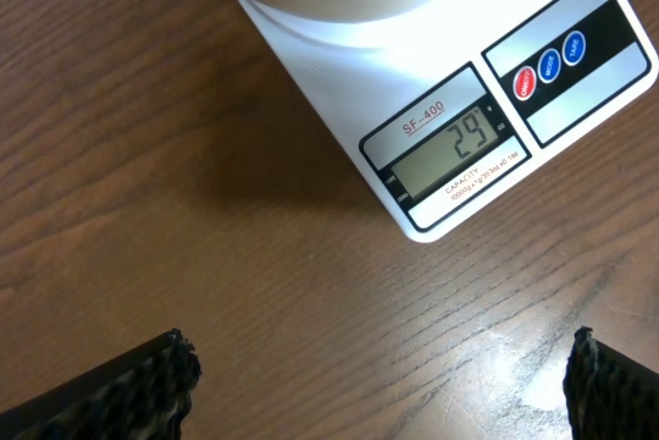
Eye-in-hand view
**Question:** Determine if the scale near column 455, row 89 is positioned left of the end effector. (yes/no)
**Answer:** No

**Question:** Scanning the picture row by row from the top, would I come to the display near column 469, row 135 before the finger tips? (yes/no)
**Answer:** Yes

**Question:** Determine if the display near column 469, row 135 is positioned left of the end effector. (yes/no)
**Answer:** No

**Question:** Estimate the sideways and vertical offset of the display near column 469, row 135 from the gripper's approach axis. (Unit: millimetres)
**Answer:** Right by 42 mm; up by 24 mm

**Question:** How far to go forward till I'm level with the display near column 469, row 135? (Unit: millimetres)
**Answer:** 121 mm

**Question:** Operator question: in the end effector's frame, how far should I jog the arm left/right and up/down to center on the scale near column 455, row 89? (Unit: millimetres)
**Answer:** Right by 35 mm; up by 45 mm

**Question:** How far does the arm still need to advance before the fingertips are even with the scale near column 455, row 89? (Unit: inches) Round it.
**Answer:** 5 in

